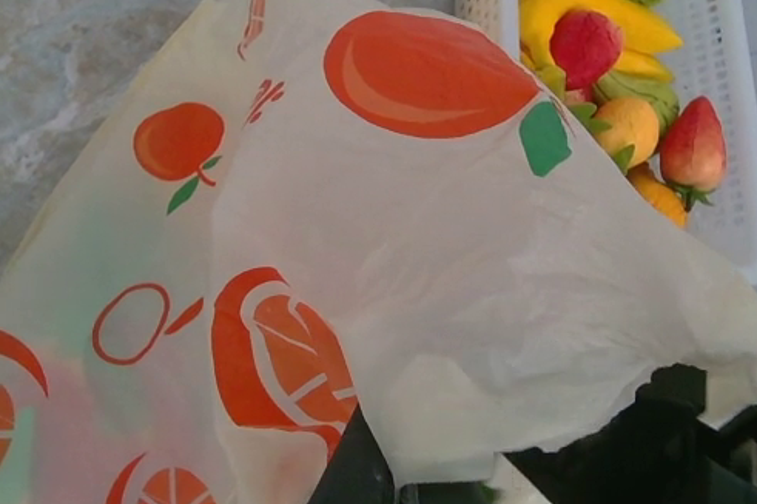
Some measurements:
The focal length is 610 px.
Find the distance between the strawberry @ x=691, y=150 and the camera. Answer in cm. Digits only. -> 45.1
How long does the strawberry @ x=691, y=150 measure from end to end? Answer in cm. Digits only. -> 7.3
